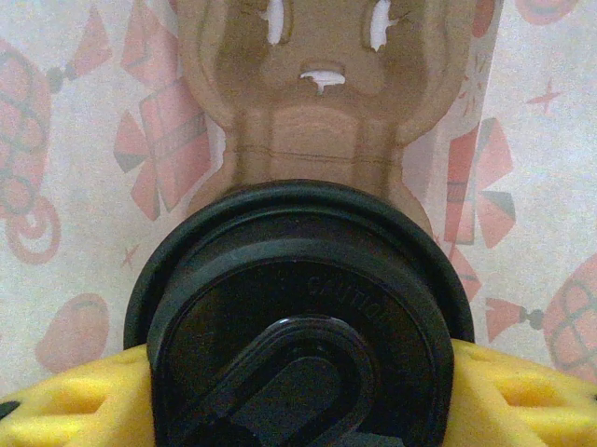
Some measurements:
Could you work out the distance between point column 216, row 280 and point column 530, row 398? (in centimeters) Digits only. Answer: 6.5
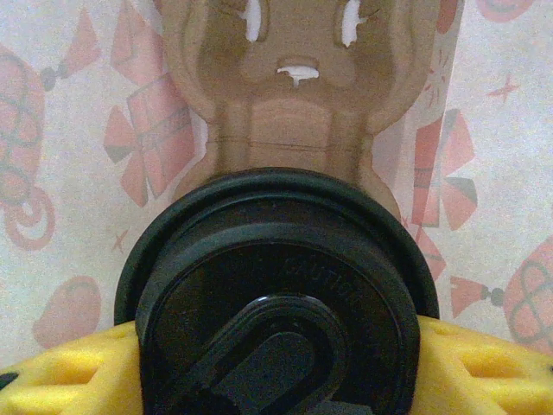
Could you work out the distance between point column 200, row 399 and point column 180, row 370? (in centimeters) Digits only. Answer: 0.9
